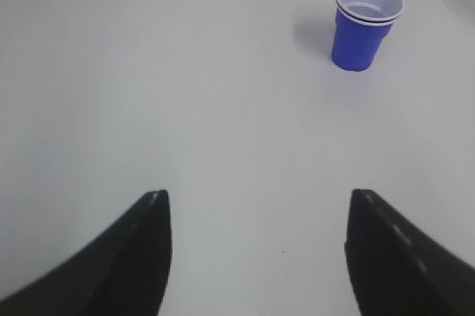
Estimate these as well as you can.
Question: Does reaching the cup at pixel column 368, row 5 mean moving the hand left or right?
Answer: right

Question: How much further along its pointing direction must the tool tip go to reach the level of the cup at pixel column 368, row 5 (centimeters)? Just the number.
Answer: 41.5

